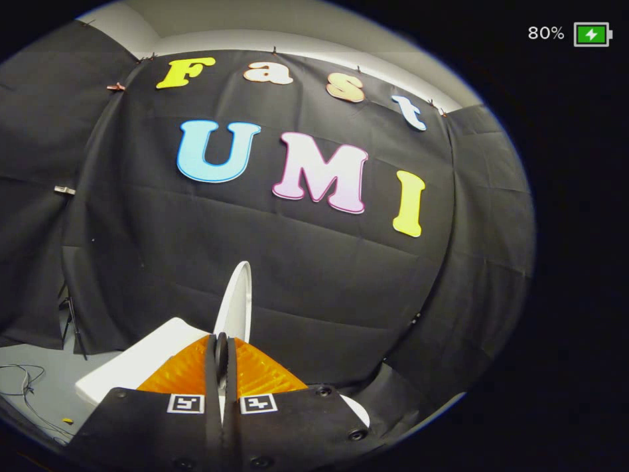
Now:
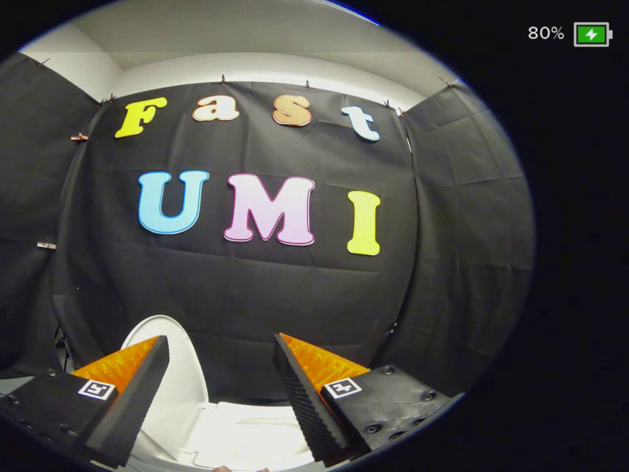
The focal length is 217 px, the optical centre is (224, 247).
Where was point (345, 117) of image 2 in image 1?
[395, 103]
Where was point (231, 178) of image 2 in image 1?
[285, 135]
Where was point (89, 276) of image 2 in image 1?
[108, 226]
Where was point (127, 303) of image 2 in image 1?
[150, 258]
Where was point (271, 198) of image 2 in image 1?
[325, 161]
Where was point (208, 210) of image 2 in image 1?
[257, 163]
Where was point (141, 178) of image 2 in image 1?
[184, 125]
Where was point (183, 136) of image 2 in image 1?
[233, 92]
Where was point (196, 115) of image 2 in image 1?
[247, 75]
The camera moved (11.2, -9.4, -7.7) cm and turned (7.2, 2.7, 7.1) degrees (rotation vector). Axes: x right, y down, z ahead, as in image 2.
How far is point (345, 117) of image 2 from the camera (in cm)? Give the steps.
In image 1: (395, 103)
Lens distortion: too large to triangulate
Estimated depth ≈ 78.7 cm
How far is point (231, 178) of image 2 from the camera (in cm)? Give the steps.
In image 1: (285, 135)
Lens distortion: too large to triangulate
Estimated depth ≈ 85.9 cm
